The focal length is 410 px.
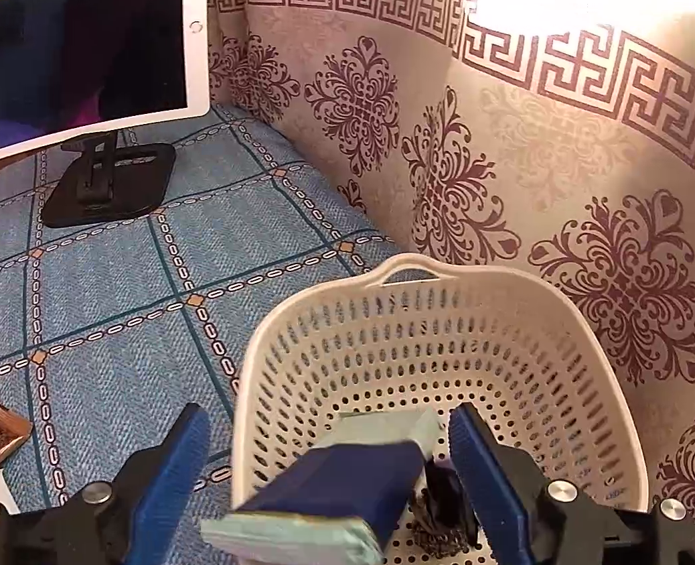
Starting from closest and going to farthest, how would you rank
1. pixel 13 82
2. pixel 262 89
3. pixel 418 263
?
pixel 418 263 < pixel 13 82 < pixel 262 89

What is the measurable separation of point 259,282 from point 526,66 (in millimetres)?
227

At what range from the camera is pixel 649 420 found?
0.213m

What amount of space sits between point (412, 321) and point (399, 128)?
0.186m

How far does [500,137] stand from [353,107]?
0.218 metres

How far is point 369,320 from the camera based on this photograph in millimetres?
213

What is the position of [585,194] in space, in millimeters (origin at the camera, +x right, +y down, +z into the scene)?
(137, -52, 205)

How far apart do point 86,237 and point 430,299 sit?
0.991 feet

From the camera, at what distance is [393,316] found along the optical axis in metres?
0.215

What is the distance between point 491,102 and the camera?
7.72 inches

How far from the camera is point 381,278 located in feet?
0.678

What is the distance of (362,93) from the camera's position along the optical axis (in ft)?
1.210

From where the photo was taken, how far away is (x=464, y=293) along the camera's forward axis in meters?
0.213

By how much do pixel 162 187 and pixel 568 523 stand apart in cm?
40.7

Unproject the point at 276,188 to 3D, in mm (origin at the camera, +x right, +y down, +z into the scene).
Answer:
(-68, -91, 389)

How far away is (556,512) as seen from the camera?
2.54 inches

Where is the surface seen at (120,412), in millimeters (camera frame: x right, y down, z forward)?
(-135, 76, 210)

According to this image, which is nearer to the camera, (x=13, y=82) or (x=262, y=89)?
(x=13, y=82)

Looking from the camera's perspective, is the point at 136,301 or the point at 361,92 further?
the point at 361,92

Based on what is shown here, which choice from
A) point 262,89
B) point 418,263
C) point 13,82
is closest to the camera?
point 418,263

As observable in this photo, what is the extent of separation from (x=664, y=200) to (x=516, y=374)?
0.133 metres

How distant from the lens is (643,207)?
186 millimetres

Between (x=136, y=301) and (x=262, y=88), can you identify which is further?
(x=262, y=88)
